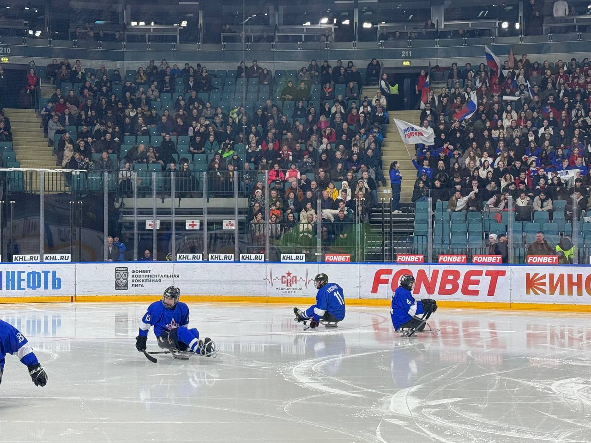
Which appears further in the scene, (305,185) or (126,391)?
(305,185)

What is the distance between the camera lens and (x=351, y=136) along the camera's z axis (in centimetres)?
2402

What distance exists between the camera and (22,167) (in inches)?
947

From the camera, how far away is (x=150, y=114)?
25266 millimetres

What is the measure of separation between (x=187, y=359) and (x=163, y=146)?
13720 mm

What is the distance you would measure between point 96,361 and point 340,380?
3.59 m

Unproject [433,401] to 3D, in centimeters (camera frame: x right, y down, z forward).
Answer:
(143, 186, 802)

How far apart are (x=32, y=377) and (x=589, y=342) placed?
360 inches

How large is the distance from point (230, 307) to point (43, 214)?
5.39 m

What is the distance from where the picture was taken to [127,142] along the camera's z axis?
80.4 feet

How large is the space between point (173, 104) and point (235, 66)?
2783mm

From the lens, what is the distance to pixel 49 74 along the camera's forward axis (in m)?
26.4

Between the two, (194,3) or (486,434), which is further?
(194,3)

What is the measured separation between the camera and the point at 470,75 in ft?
84.7

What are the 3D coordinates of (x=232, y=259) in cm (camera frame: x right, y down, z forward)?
(-169, 100, 2058)

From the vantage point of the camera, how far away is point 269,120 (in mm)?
24266

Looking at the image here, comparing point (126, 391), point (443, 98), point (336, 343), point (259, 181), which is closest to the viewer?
point (126, 391)

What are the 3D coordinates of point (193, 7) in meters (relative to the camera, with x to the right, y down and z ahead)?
(-3.70, -7.78, 28.17)

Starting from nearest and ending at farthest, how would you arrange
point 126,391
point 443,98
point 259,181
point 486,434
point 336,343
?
point 486,434, point 126,391, point 336,343, point 259,181, point 443,98

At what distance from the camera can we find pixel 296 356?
11.1 meters

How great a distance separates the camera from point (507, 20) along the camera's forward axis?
27.6 meters

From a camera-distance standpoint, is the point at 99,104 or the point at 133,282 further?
the point at 99,104

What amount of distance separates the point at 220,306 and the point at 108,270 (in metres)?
3.44
